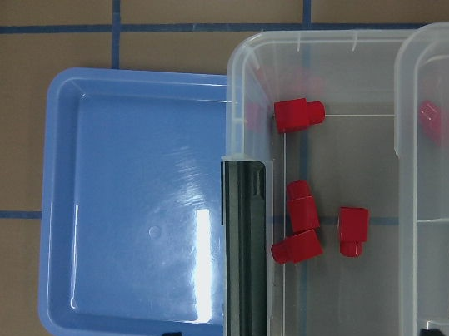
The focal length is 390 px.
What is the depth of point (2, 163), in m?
0.495
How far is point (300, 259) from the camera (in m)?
0.444
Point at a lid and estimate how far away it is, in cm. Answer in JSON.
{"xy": [132, 268], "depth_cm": 49.3}
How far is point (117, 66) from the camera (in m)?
0.485
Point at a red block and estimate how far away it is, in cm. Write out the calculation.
Pixel: (352, 218)
Edge pixels: (353, 208), (353, 256)
Size in the image = 256 - 208 = 48 px
Physical size ≈ 5.6 cm
Depth = focal length * physical size / size in the image = 390 * 5.6 / 48 = 45.5 cm
